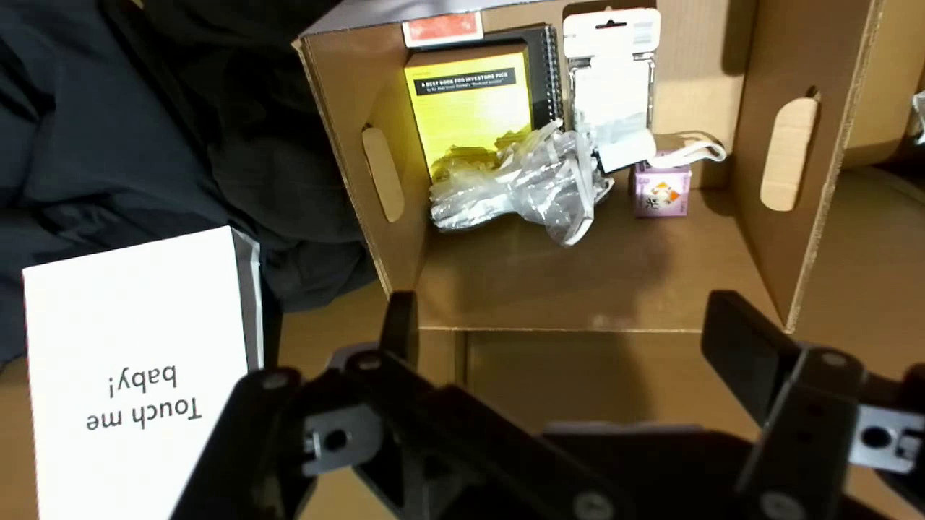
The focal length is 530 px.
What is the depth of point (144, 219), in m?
0.589
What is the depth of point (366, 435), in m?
0.116
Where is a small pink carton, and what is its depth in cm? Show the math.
Pixel: (663, 183)
Opposite edges: (634, 189), (687, 191)
Apparent span = sqrt((687 - 634)^2 + (191 - 189)^2) = 53 px
Actual span: about 6.2 cm
Depth = focal length * actual span / apparent span = 530 * 6.2 / 53 = 62.0 cm
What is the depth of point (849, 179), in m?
0.733
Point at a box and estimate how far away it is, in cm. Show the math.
Pixel: (146, 326)
Opposite edges: (30, 382), (247, 370)
Apparent span = sqrt((247 - 30)^2 + (382 - 370)^2) = 217 px
Actual span: about 23.5 cm
Depth = focal length * actual span / apparent span = 530 * 23.5 / 217 = 57.4 cm
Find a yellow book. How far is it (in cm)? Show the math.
Pixel: (467, 81)
Opposite edges: (415, 118), (529, 103)
Apparent span = sqrt((529 - 415)^2 + (118 - 103)^2) = 115 px
Actual span: about 14.0 cm
Depth = focal length * actual span / apparent span = 530 * 14.0 / 115 = 64.5 cm
